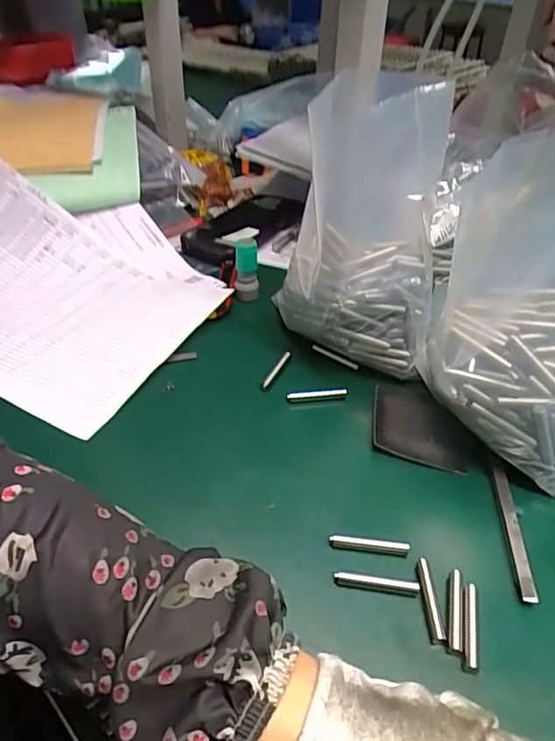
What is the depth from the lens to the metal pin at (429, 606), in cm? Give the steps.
Edges: (420, 557), (439, 644)
Physical size across the view ≈ 5.1 cm
Size in the image = sqrt((439 - 420)^2 + (644 - 557)^2) = 89 px
Focal length ≈ 540 px
Distance = focal length * physical size / size in the image = 540 * 5.1 / 89 = 30.9 cm
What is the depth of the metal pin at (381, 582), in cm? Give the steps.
Edges: (332, 578), (420, 590)
Physical size across the view ≈ 5.2 cm
Size in the image = sqrt((420 - 332)^2 + (590 - 578)^2) = 89 px
Distance = focal length * physical size / size in the image = 540 * 5.2 / 89 = 31.6 cm
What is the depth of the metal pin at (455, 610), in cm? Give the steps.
Edges: (455, 568), (455, 653)
Physical size across the view ≈ 4.8 cm
Size in the image = 653 - 568 = 85 px
Distance = focal length * physical size / size in the image = 540 * 4.8 / 85 = 30.5 cm
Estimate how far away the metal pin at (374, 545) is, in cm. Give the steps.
Edges: (328, 540), (410, 550)
Physical size across the view ≈ 5.1 cm
Size in the image = sqrt((410 - 328)^2 + (550 - 540)^2) = 83 px
Distance = focal length * physical size / size in the image = 540 * 5.1 / 83 = 33.2 cm
